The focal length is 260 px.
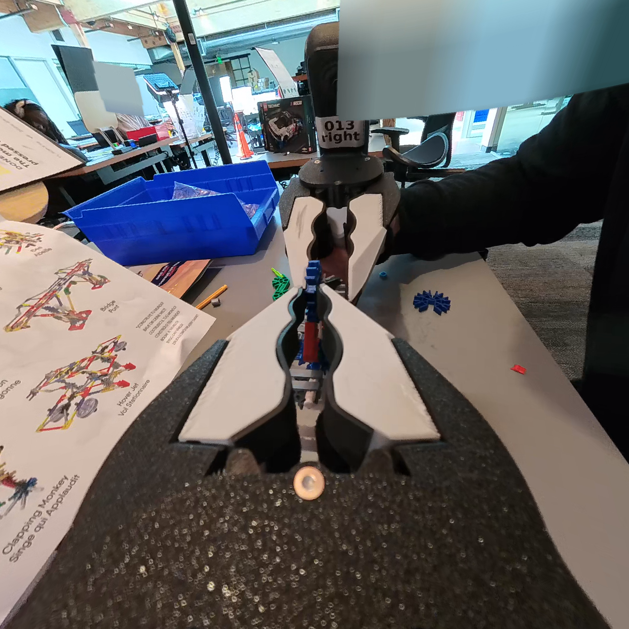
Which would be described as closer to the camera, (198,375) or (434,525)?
(434,525)

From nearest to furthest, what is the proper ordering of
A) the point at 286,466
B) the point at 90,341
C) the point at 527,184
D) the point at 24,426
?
the point at 24,426
the point at 90,341
the point at 286,466
the point at 527,184

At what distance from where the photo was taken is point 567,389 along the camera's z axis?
0.672 feet

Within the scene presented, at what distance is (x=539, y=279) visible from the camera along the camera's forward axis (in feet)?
4.83

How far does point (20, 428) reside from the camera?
0.11m

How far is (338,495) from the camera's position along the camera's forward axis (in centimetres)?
4.9

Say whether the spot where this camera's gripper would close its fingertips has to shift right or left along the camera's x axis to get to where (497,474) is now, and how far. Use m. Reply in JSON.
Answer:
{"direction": "right", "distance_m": 0.039}

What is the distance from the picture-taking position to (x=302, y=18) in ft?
15.56

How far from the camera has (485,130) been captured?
3.51 metres

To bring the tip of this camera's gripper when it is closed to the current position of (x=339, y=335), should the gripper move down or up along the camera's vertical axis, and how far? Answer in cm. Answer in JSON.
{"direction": "down", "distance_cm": 2.3}

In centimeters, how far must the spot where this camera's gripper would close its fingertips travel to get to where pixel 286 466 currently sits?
12.9

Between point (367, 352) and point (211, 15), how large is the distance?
7.49 m

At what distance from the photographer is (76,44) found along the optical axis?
4.97 meters

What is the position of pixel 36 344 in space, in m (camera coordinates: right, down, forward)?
(-0.134, 0.014, 0.127)

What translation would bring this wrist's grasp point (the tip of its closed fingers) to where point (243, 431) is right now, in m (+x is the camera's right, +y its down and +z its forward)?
(-0.017, 0.044, -0.087)

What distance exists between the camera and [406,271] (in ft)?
1.16

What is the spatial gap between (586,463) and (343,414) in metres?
0.20

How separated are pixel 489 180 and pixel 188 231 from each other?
1.377 ft

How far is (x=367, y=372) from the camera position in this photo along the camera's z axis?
81mm

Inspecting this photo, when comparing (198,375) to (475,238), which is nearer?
(198,375)

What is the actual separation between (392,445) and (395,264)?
0.34 m

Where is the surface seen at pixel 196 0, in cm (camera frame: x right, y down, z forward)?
(-209.6, -557.8, 468.3)

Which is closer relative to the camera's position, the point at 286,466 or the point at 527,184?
the point at 286,466

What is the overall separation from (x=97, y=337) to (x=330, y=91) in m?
0.22

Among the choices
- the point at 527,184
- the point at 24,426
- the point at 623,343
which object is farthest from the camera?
the point at 527,184

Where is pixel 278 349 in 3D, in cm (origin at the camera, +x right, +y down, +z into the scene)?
(-1.2, 1.2, 9.0)

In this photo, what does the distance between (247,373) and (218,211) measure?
36.9cm
